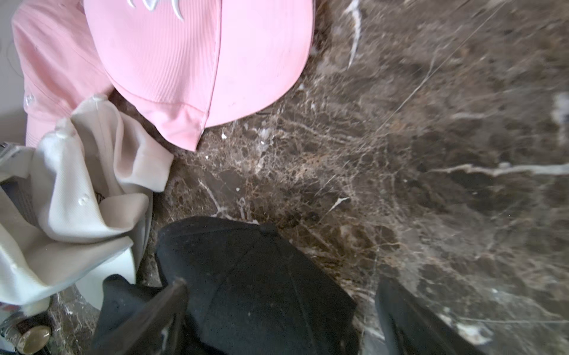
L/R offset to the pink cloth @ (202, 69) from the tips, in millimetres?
left: 75 millimetres
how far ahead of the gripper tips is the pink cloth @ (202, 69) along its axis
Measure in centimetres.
roughly 13.7 centimetres
